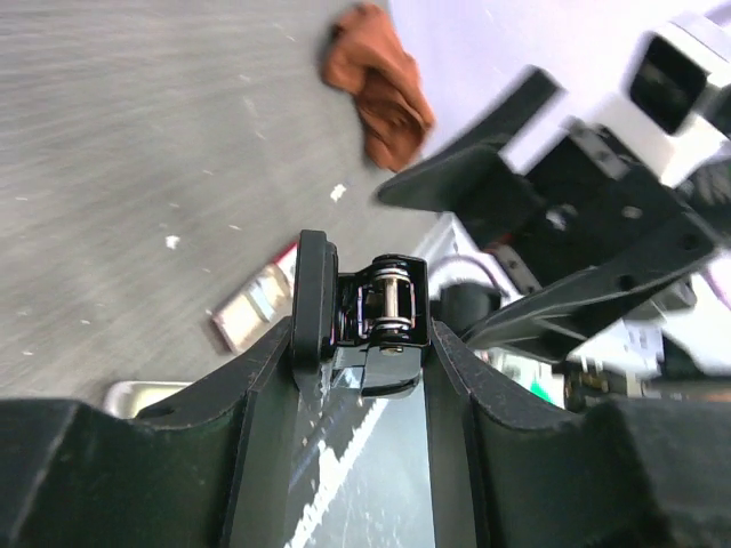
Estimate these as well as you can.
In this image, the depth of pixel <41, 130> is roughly 10in.
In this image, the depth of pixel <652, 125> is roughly 9in.
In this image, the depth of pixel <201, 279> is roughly 14in.
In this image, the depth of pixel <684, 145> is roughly 9in.
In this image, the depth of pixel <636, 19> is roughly 23in.
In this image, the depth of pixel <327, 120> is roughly 20in.
